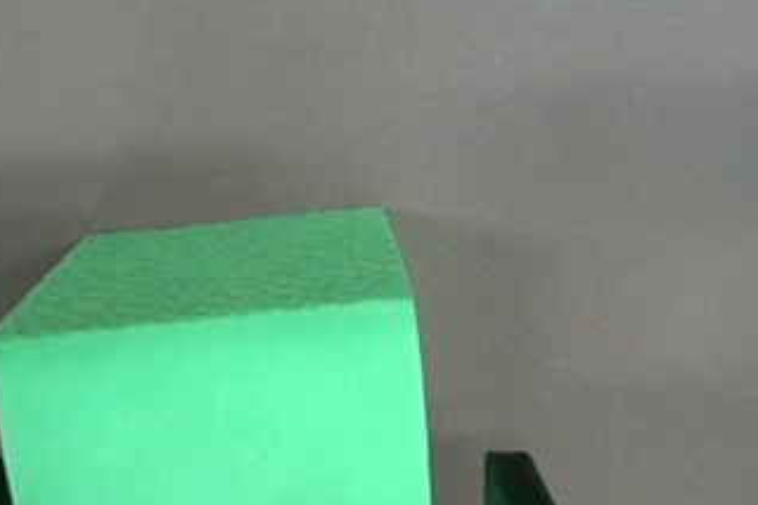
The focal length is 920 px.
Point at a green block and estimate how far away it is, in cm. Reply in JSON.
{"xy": [207, 387], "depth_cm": 12.8}
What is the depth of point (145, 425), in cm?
12.9
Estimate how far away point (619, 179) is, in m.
0.18
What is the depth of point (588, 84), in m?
0.18
